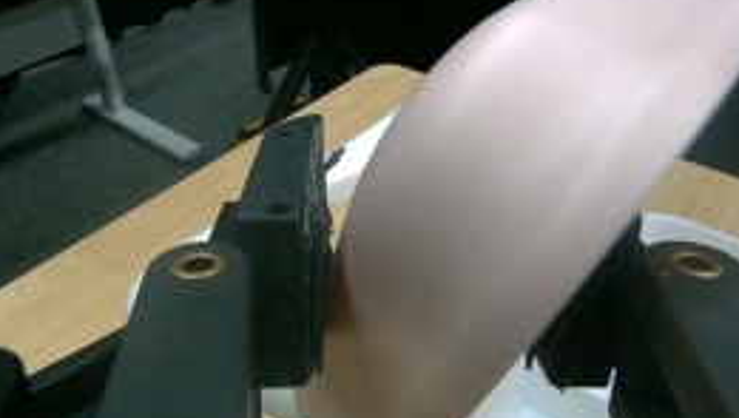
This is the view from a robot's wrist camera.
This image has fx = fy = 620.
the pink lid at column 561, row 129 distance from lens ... 2.6 in
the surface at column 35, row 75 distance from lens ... 80.6 in
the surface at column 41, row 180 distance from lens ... 62.6 in
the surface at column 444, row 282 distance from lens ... 2.9 in
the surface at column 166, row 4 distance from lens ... 93.0 in
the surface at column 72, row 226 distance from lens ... 57.1 in
